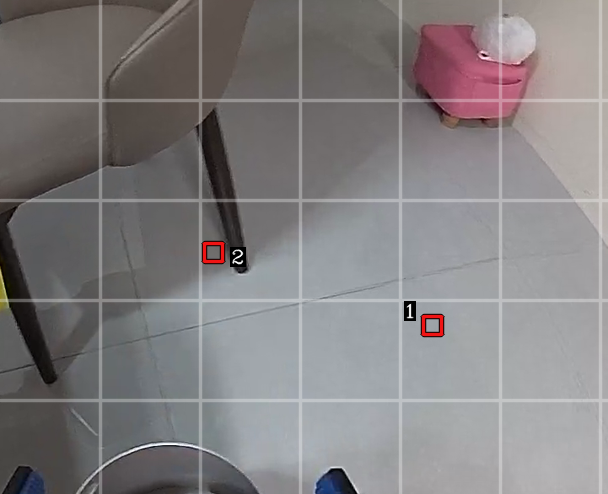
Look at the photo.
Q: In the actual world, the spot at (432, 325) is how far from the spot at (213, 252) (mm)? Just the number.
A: 461
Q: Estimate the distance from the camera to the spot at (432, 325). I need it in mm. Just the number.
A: 1001
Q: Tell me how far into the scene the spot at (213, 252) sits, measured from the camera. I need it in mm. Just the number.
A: 1038
